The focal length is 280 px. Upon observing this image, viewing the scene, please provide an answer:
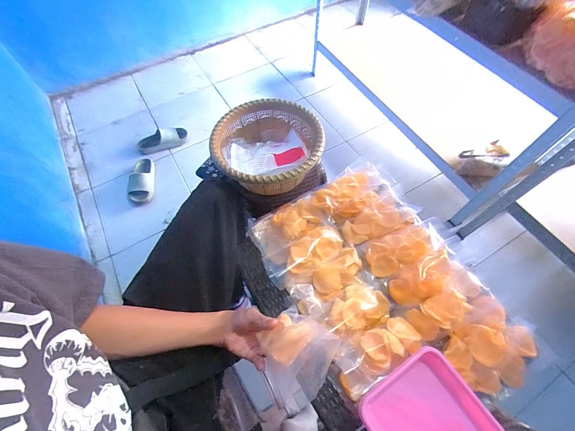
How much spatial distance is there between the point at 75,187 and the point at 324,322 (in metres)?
1.406

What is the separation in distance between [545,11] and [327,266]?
83.6 centimetres

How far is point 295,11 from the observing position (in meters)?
1.976

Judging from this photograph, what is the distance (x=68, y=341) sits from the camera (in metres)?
0.300

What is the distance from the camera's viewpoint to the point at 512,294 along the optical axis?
1144mm

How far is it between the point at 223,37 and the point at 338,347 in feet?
7.183

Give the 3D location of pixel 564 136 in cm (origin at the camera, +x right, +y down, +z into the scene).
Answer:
(73.0, -20.8, 72.6)

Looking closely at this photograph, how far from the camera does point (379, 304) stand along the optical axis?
56.2 centimetres

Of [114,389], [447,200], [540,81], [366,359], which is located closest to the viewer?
[114,389]

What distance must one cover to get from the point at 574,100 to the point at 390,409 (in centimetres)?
82.9

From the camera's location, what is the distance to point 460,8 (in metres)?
0.808

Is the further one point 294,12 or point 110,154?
point 294,12

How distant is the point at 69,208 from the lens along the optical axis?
3.947ft

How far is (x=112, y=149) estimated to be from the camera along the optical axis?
1443 mm

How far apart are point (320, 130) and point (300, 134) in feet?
0.359

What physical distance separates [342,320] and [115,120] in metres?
1.722

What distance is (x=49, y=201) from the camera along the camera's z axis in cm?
108.2

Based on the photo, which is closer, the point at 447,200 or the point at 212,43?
the point at 447,200

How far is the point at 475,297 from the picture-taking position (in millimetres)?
580

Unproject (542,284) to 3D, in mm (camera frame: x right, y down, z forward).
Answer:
(997, 272, 1078)

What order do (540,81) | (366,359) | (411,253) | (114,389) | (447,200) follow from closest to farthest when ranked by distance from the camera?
(114,389), (366,359), (411,253), (540,81), (447,200)

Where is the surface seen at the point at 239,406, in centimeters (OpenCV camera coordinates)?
(-9.5, 37.9, 54.8)

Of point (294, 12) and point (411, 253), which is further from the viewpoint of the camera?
point (294, 12)
